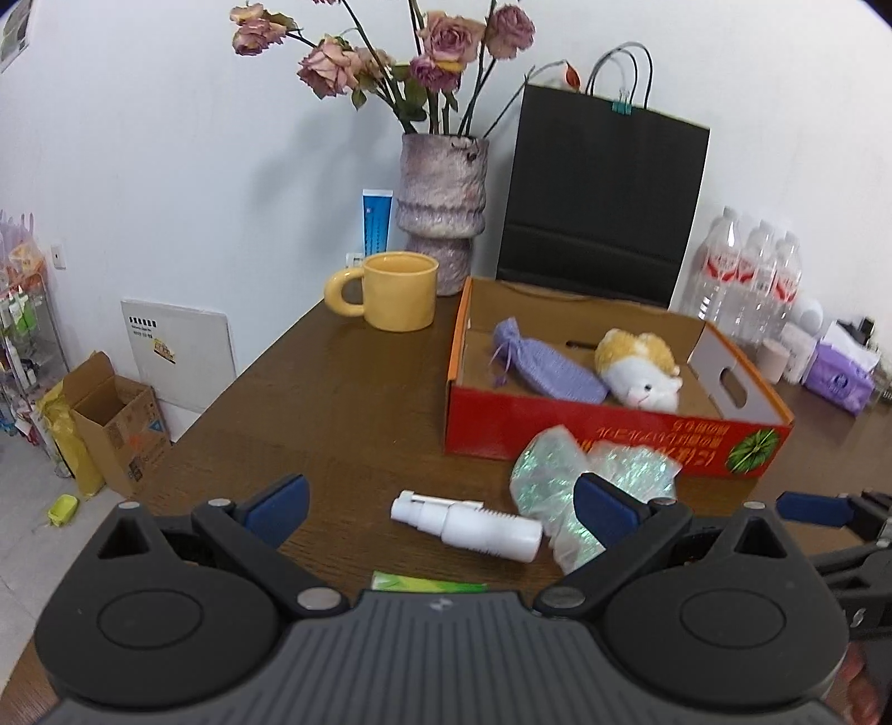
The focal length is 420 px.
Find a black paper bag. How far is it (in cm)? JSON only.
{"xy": [605, 187], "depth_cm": 47.3}
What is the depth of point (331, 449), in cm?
33.0
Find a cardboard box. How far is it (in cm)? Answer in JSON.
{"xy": [732, 424], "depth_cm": 28.6}
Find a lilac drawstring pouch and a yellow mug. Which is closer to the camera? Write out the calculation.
Lilac drawstring pouch: at (546, 371), depth ≈ 42.6 cm
Yellow mug: at (397, 280), depth ≈ 47.5 cm
Depths: 42.6 < 47.5
Answer: lilac drawstring pouch
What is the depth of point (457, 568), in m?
0.247
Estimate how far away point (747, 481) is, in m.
0.322
